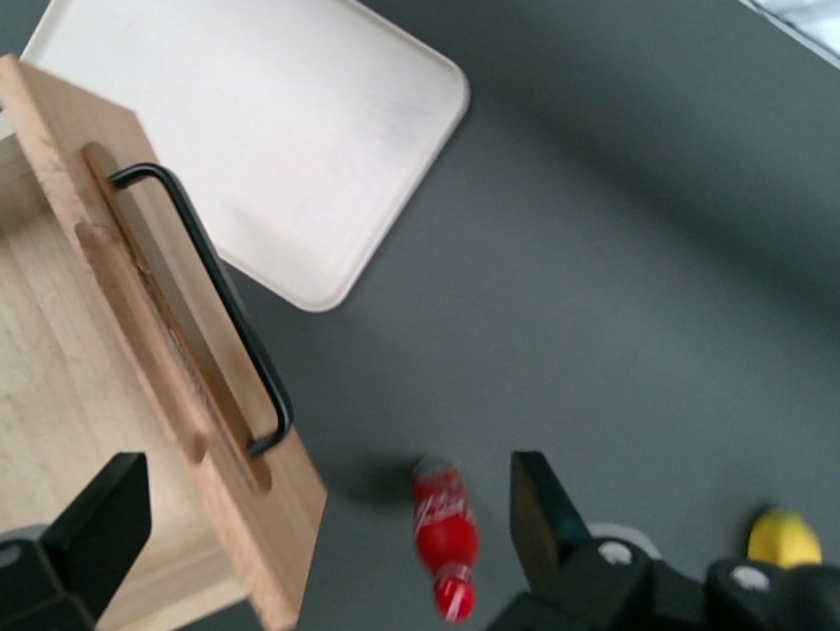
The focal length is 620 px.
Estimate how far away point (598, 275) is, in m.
0.579
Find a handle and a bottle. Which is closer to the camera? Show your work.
Handle: pixel (128, 176), depth: about 30.3 cm
Bottle: pixel (444, 519), depth: about 48.8 cm
Compare the depths: 30.3 < 48.8
Closer to the camera: handle
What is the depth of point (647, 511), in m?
0.598
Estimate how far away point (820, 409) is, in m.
0.581
